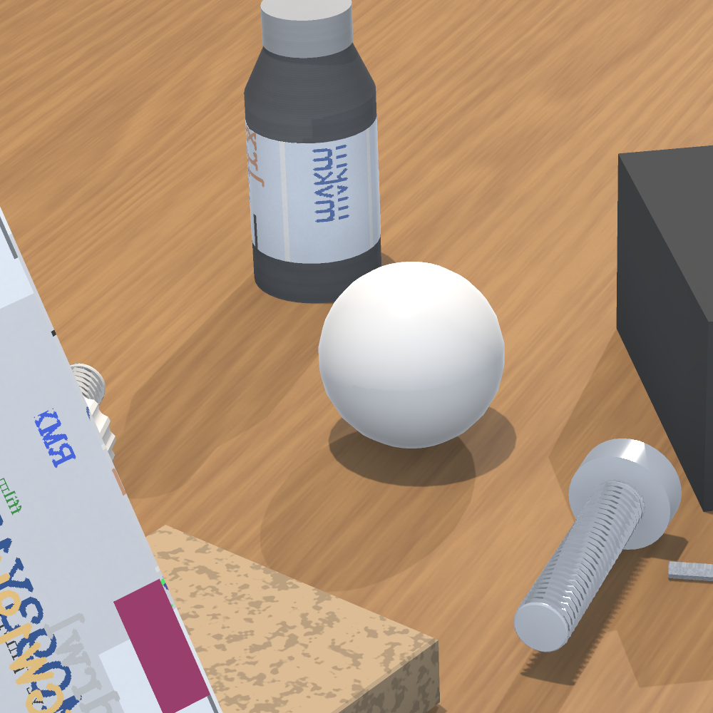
Q1. The bottle at (311, 153) and the bolt at (607, 522): which is further from the camera?
A1. The bottle.

Q2. The spot at (331, 573) and the spot at (173, 141): which is further from the camera?
A2. The spot at (173, 141).

Q3. The spot at (15, 271) and the spot at (354, 129): which is further from the camera?
A3. The spot at (354, 129).

Q4. The spot at (381, 257) and the ball at (411, 354): which is further from the camera?
A4. The spot at (381, 257).

Q5. The spot at (10, 651) and the spot at (111, 98): which is further from the camera?
A5. The spot at (111, 98).

